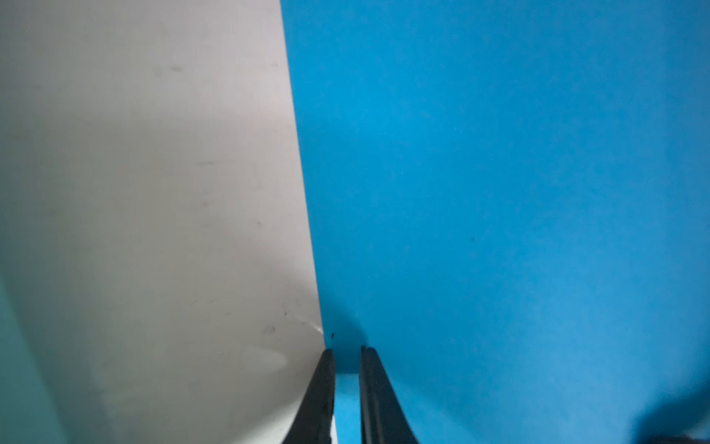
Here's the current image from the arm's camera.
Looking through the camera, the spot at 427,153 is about 3.3 inches away.
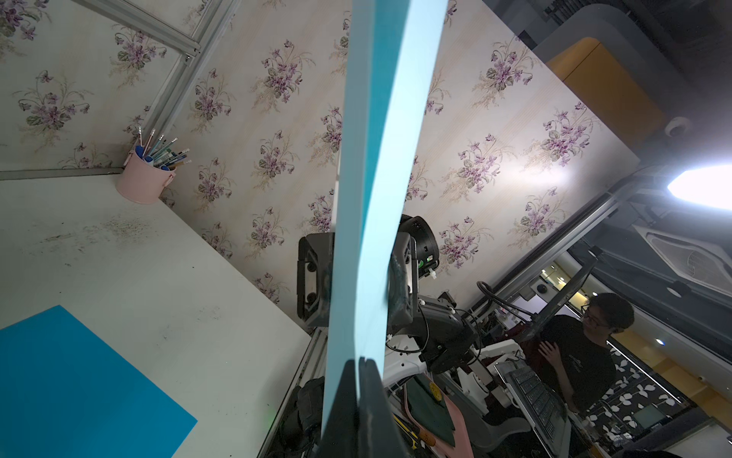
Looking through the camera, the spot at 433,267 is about 11.9 inches away.
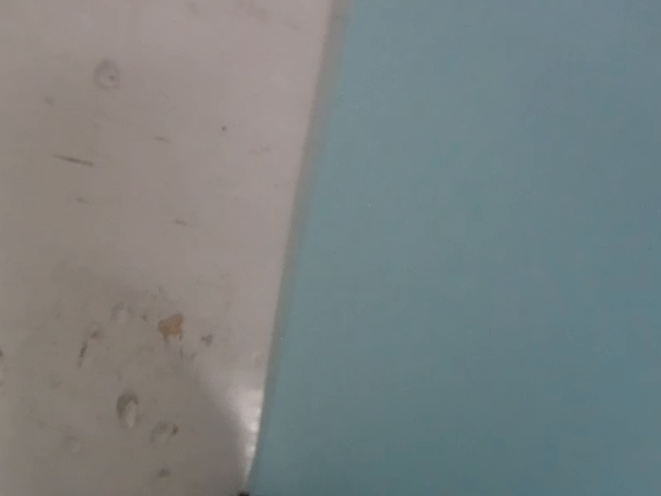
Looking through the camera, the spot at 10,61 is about 2.8 inches away.
